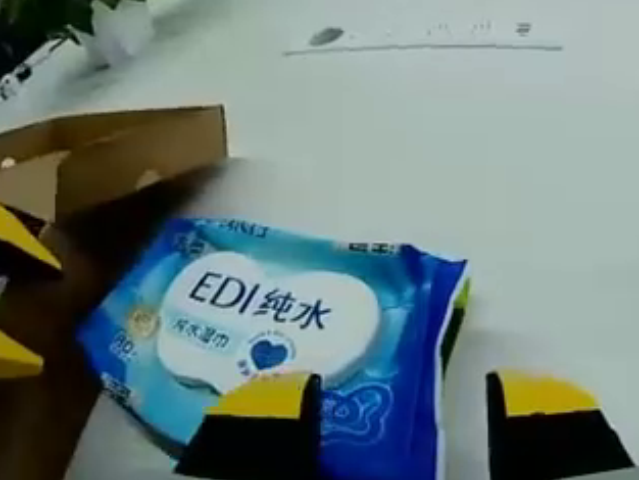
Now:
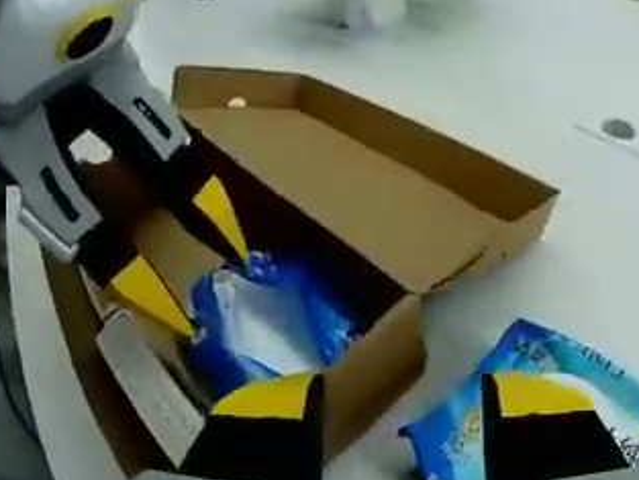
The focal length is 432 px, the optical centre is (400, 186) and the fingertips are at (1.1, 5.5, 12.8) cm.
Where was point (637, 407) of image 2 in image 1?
[289, 257]
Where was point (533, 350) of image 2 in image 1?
[190, 243]
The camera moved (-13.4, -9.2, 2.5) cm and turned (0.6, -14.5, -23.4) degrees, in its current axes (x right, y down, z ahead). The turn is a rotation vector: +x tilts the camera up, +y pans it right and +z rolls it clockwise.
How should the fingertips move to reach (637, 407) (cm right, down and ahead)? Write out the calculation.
Match in image 1: (289, 257)
Lens distortion: too large to triangulate
Depth: about 17.7 cm
Right of the camera: about 12.3 cm
Down from the camera: about 11.4 cm
Offset = (right, down, depth) - fingertips = (12.3, 11.4, 17.7) - (1.1, 5.5, 12.8) = (11.2, 5.9, 4.9) cm
Between the fingers? no
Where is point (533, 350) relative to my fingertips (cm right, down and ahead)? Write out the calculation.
Match in image 1: (190, 243)
Lens distortion: too large to triangulate
Depth: about 21.3 cm
Right of the camera: about 7.2 cm
Down from the camera: about 8.8 cm
Offset = (right, down, depth) - fingertips = (7.2, 8.8, 21.3) - (1.1, 5.5, 12.8) = (6.1, 3.3, 8.5) cm
Between the fingers? no
